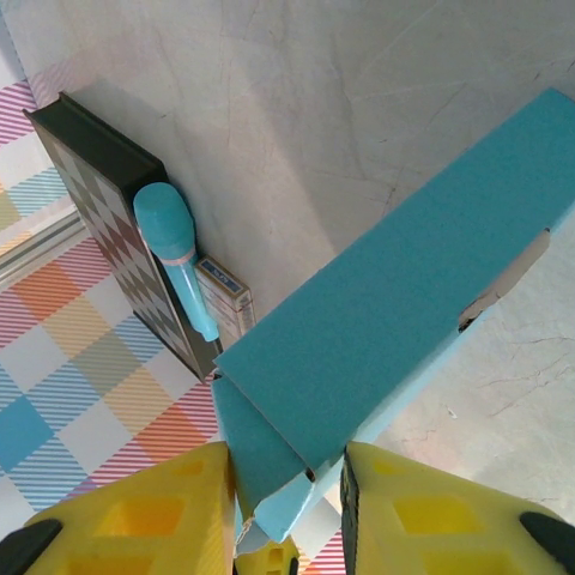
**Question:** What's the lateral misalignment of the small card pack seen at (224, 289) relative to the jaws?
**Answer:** 5.3 cm left.

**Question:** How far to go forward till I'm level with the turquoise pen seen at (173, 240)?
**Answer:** 30.9 cm.

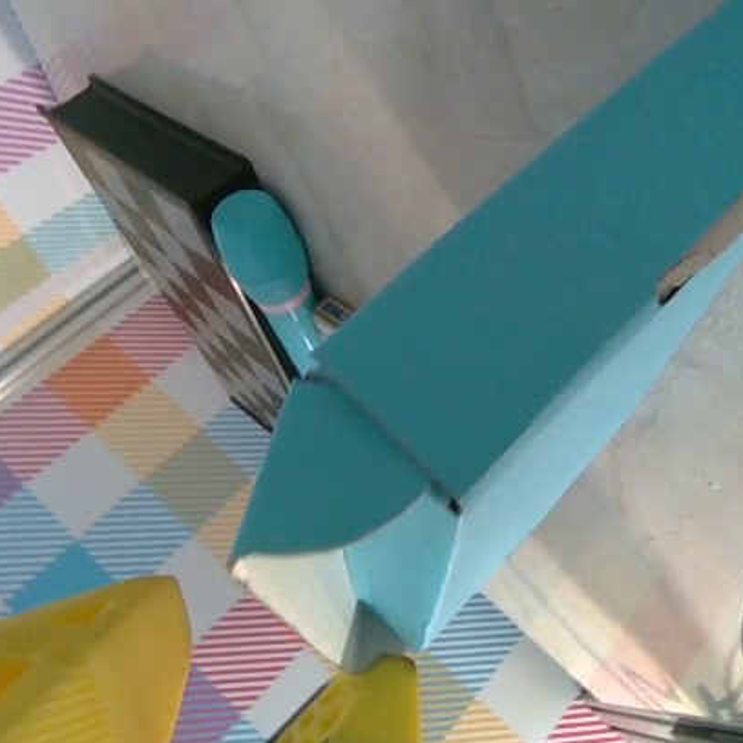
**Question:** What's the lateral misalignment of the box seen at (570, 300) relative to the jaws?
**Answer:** 1.6 cm right.

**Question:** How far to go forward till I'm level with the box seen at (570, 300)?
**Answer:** 2.9 cm.

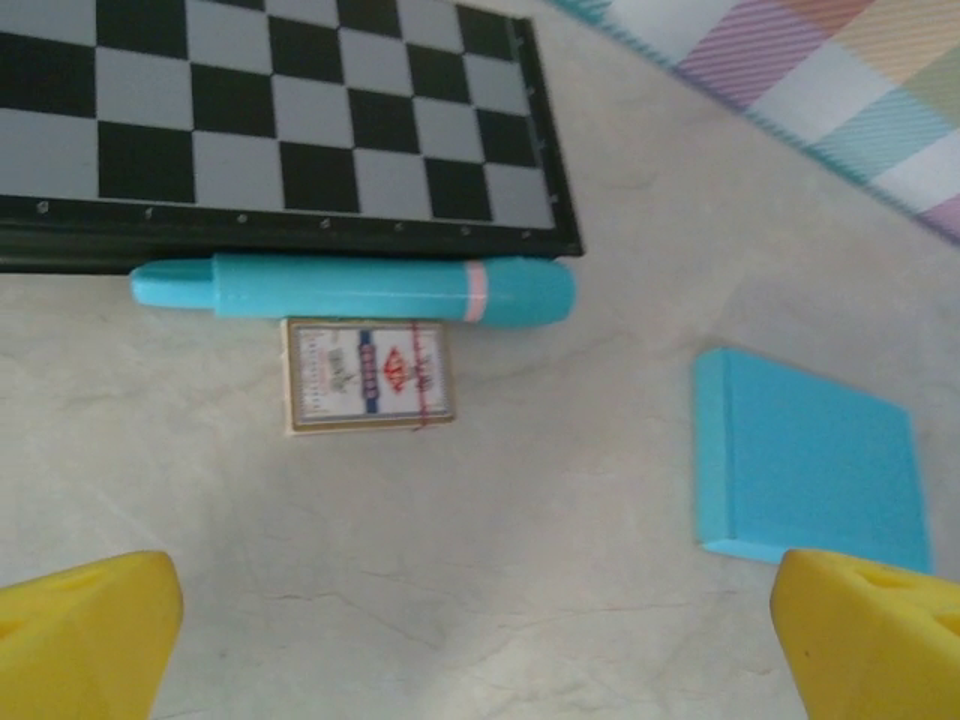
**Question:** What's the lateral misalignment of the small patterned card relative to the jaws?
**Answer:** 5.4 cm left.

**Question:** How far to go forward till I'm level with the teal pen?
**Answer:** 22.3 cm.

